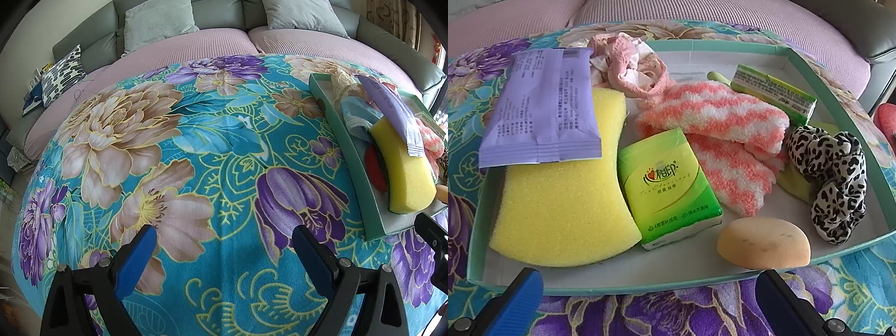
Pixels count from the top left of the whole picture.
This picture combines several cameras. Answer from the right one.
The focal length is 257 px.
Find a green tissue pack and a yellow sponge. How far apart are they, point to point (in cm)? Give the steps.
Green tissue pack: at (668, 188), depth: about 14.0 cm
Yellow sponge: at (559, 208), depth: about 11.6 cm
Difference in the image plane: about 5.3 cm
Depth difference = 14.0 - 11.6 = 2.4 cm
Total distance = sqrt(difference in the image plane^2 + depth difference^2) = sqrt(5.3^2 + 2.4^2) = 5.8 cm
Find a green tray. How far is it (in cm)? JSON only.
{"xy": [480, 218], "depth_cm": 13.7}
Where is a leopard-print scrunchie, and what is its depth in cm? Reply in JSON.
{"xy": [834, 172], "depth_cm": 12.9}
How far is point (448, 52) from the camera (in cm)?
36.7
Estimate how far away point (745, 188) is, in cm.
14.9
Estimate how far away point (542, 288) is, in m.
0.101
